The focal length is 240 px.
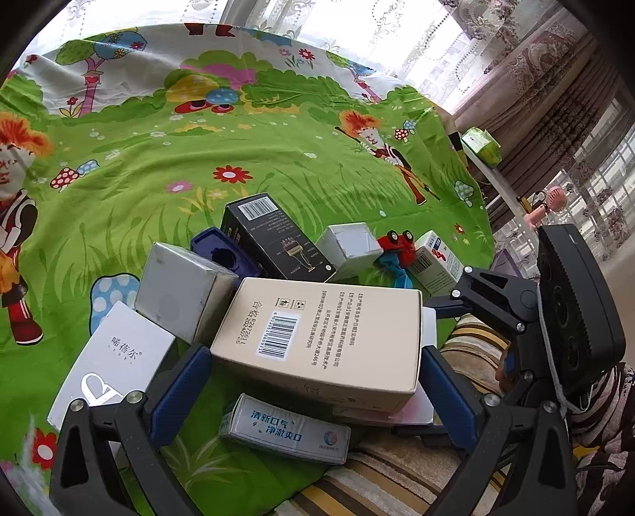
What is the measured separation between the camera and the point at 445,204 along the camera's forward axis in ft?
1.441

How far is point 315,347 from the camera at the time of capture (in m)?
0.102

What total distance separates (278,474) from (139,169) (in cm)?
28.9

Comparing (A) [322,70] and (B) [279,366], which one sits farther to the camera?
(A) [322,70]

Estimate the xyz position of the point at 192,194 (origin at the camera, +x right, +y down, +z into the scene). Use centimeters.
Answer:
(-11.3, -7.5, 19.9)

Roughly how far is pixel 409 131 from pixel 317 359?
534 mm

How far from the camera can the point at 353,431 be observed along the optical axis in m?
0.152

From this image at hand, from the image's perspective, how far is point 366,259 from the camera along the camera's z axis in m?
0.199

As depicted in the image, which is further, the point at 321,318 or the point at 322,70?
the point at 322,70

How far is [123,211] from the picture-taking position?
0.159m

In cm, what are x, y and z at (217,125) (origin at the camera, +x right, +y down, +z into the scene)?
(-13.2, -20.5, 27.3)

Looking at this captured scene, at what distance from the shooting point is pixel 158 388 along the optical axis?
6.9 centimetres

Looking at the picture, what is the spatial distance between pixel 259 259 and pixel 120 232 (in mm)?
122

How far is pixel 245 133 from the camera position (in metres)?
0.284

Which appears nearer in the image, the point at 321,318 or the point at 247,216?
the point at 321,318

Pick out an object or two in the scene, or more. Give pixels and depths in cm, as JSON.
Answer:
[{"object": "blue-and-white pack", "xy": [285, 433], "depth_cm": 10.7}, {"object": "green cartoon sheet", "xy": [198, 138], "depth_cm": 24.3}, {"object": "beige box", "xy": [318, 337], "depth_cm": 10.4}, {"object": "black barcode box", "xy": [274, 234], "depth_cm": 16.3}, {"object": "white lettered box", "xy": [115, 361], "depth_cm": 8.3}]

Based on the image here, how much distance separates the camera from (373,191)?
0.321m

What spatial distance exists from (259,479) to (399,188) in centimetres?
41.2
